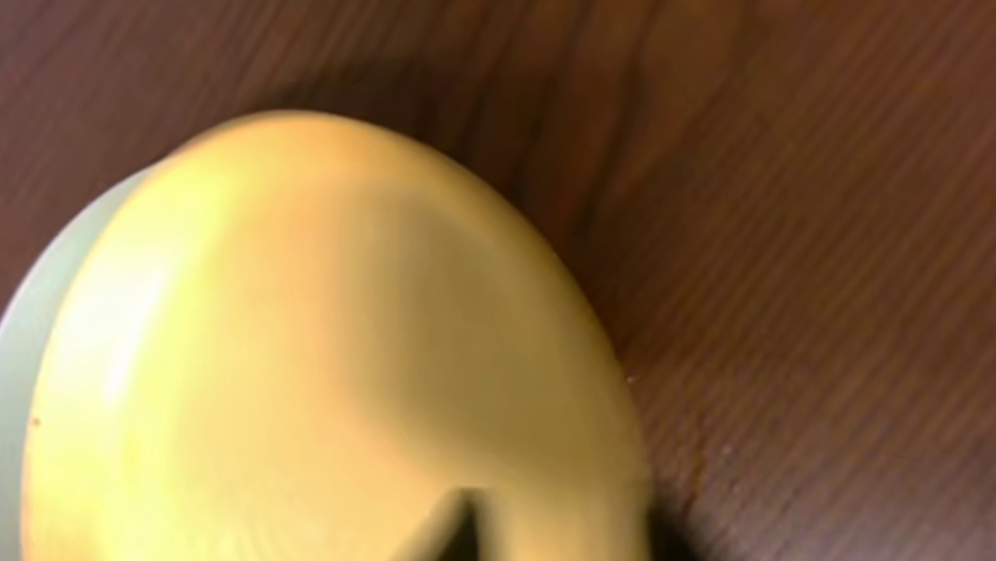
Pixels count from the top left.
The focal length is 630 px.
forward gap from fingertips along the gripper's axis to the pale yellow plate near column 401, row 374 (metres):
0.070
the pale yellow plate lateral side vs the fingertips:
left
